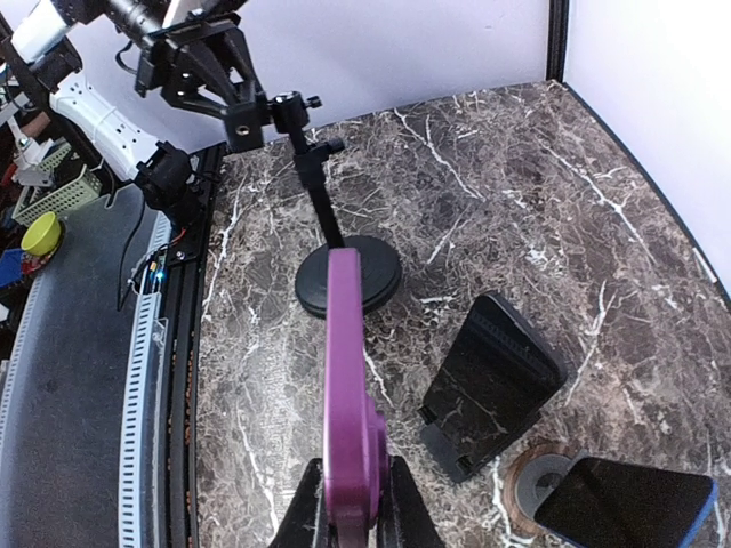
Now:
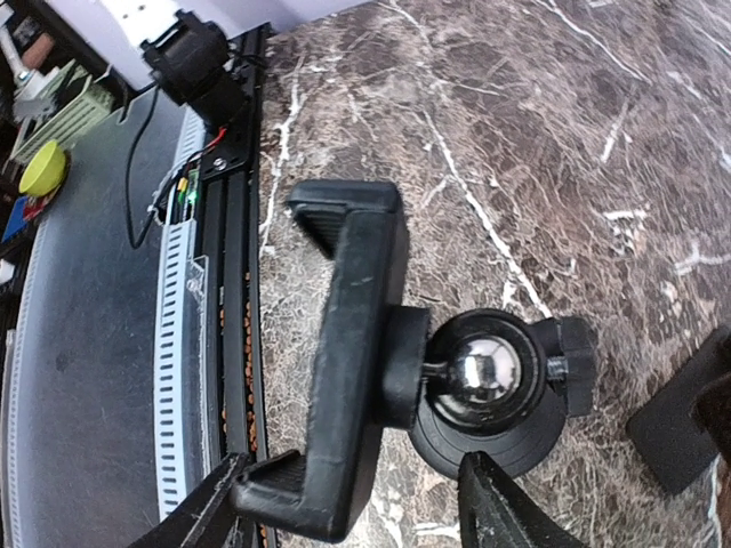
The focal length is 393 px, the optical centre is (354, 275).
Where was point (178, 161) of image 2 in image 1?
[151, 248]
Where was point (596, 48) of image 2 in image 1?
[449, 175]
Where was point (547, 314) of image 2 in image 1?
[371, 363]
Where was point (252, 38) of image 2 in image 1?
[212, 155]
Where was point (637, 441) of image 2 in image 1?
[429, 445]
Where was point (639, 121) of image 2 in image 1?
[464, 232]
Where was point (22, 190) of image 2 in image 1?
[24, 247]
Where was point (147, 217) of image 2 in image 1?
[127, 287]
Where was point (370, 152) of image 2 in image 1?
[277, 256]
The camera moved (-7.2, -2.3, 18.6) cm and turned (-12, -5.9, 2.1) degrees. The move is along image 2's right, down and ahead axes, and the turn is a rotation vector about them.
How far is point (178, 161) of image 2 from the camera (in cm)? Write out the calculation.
Match in image 1: (151, 248)
Lens distortion: too large to triangulate
Depth by eye: about 45.3 cm
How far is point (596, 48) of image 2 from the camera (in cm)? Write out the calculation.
Match in image 1: (449, 175)
Lens distortion: too large to triangulate
Depth by eye: about 32.1 cm
